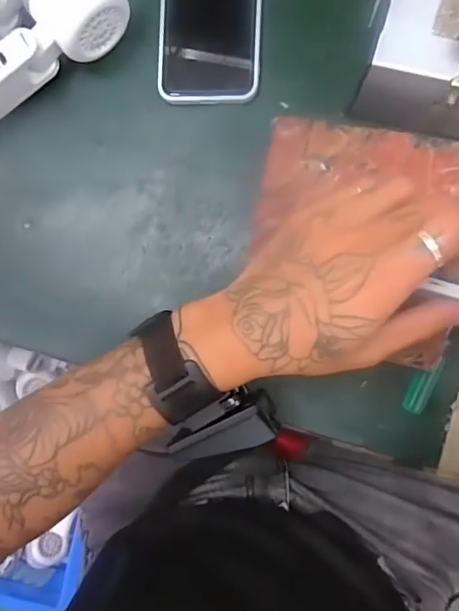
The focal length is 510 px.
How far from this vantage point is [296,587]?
1.308 ft

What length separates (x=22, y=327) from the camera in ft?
1.276

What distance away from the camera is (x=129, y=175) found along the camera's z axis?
1.253ft

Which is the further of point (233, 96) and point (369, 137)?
point (233, 96)

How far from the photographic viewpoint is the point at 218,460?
546mm

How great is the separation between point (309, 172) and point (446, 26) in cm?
10.8

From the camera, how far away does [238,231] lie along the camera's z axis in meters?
0.383

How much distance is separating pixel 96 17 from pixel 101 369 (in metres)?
0.238

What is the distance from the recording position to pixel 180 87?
37.5 centimetres

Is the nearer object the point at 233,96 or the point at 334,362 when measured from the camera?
the point at 334,362

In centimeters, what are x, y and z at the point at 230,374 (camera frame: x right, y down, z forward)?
(0.0, 4.0, 29.8)

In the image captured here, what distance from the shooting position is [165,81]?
0.375 m

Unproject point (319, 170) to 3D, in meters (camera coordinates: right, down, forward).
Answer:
(0.059, -0.088, 0.337)

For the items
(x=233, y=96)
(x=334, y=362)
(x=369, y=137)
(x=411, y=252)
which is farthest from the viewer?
(x=233, y=96)

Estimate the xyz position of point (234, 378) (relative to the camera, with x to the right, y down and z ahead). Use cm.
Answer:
(0.3, 4.2, 29.8)

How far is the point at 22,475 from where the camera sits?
0.296m

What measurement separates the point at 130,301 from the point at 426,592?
1.358 ft

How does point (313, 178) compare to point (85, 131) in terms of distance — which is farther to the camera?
point (85, 131)

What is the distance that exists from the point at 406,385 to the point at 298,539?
7.01 inches

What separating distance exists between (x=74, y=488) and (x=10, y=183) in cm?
23.6

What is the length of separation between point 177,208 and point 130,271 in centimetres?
6.0

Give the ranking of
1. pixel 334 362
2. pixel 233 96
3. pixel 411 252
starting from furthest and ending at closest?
1. pixel 233 96
2. pixel 334 362
3. pixel 411 252

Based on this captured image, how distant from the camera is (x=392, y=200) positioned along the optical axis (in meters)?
0.277
